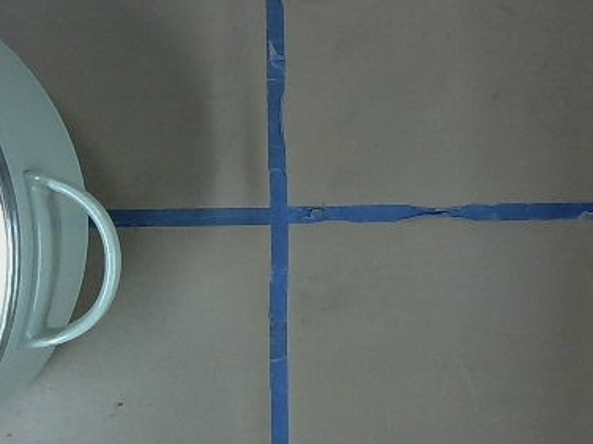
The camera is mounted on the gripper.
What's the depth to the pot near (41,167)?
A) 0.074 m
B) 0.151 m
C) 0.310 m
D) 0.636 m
C)

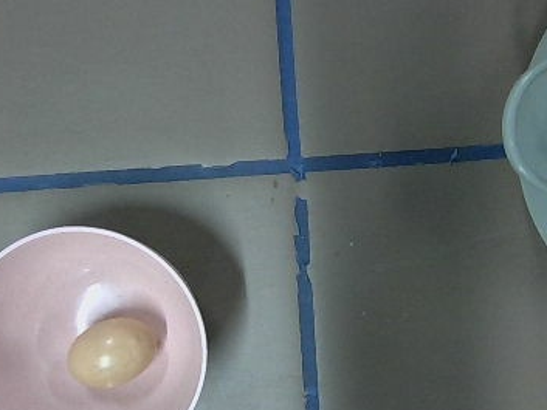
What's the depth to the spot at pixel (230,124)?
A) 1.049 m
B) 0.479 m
B)

